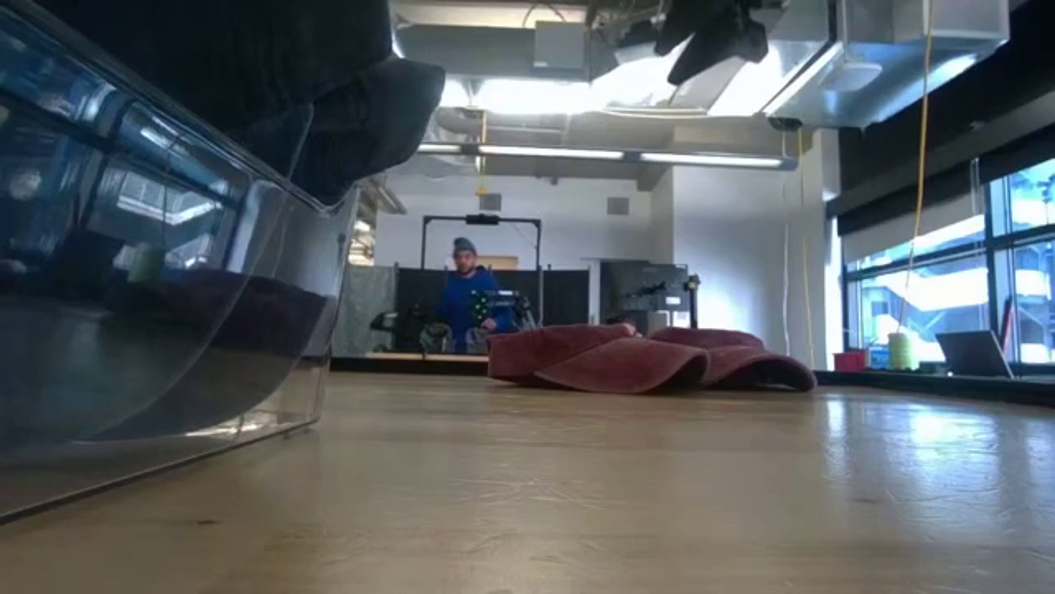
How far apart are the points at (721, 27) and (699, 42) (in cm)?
2.2
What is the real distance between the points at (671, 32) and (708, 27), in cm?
7.1
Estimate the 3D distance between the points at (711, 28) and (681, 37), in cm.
6.9
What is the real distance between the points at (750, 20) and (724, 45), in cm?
5.2
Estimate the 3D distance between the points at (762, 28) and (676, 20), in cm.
11.0
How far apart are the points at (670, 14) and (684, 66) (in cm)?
5.6
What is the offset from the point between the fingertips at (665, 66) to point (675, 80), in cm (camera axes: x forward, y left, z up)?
1.6, -1.3, -0.5
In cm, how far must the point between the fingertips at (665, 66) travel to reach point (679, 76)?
2.3
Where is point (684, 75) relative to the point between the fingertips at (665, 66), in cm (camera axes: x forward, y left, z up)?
1.3, -2.1, -0.2
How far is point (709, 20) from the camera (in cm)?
49.0
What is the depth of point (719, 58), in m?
0.484
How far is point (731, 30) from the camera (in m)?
0.478
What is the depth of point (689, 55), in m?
0.487
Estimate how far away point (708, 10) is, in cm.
42.6
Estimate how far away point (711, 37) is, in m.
0.484
